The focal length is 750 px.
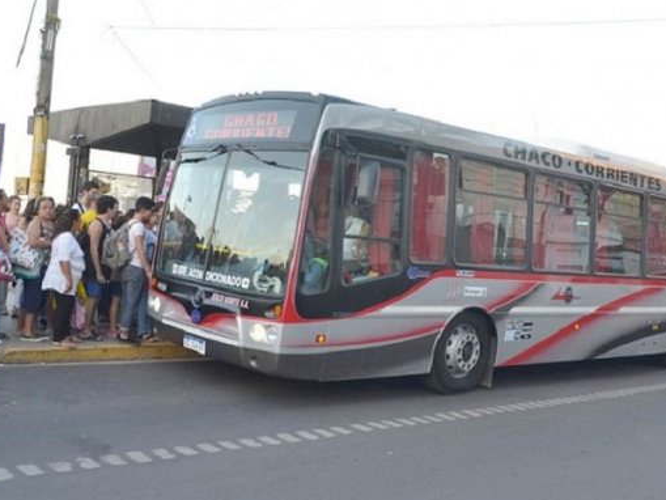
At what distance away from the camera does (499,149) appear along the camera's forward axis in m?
8.30

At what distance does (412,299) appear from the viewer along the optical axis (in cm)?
738

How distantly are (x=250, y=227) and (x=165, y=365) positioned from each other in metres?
2.25

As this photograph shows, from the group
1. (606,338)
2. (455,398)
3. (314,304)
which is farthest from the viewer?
(606,338)

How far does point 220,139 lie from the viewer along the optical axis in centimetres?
764

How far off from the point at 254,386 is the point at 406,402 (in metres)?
1.53

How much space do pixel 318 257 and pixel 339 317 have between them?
0.59m

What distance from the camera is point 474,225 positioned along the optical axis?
26.2 ft

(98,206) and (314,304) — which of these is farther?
(98,206)

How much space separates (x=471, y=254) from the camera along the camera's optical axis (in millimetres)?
7967

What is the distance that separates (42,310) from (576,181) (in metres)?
6.78

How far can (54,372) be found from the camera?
759 centimetres

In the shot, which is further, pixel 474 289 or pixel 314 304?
pixel 474 289

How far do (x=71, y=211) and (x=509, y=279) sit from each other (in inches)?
194

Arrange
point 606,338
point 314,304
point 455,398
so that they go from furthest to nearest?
point 606,338 → point 455,398 → point 314,304

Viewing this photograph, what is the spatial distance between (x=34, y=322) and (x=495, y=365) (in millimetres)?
5266

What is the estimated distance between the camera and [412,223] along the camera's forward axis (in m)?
7.38

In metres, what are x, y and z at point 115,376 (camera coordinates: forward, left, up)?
(7.66, 2.18, -1.27)

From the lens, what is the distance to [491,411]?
748 centimetres

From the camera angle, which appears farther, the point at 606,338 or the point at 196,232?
the point at 606,338

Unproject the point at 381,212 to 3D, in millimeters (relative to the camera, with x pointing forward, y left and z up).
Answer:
(7117, -458, 352)

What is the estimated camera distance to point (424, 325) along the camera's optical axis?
7525 millimetres

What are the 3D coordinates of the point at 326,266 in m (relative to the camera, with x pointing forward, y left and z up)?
(6.73, 0.06, -0.15)
